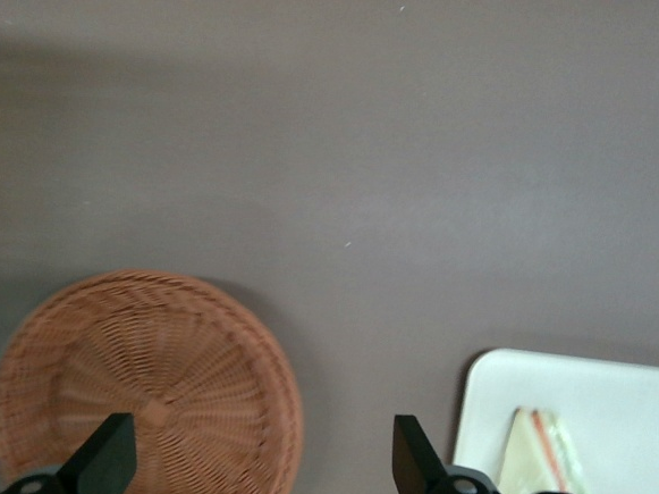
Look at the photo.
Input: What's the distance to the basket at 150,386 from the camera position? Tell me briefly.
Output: Roughly 17.4 in.
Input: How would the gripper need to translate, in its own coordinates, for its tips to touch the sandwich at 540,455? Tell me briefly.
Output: Move 10.4 in right, 7.0 in down and 10.4 in forward.
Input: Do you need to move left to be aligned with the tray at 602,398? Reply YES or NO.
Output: NO
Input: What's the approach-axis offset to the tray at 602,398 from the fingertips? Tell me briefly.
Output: 10.6 in forward.
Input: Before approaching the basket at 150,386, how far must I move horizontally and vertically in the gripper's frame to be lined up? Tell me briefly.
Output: Move the gripper 5.4 in left and 4.0 in down.
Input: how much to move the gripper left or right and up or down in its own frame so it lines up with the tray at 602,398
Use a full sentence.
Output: It's 12.8 in right and 4.6 in down in the gripper's frame.
